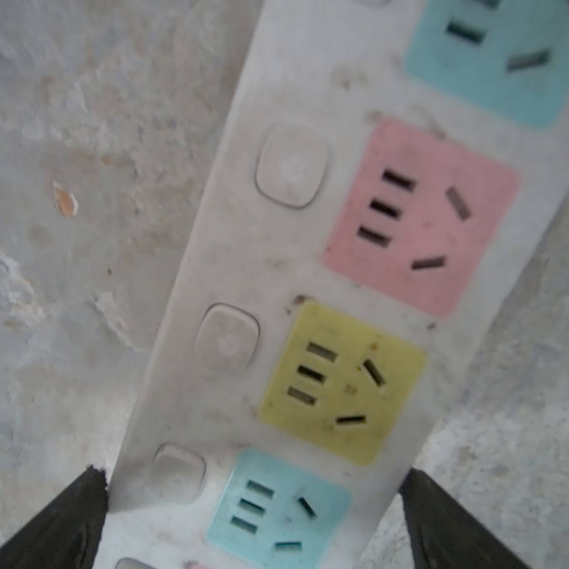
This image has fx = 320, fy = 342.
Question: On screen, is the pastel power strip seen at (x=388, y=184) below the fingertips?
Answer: No

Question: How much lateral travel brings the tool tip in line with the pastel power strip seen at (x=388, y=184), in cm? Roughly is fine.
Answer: Right 3 cm

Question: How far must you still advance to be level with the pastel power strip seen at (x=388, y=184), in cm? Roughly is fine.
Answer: 1 cm

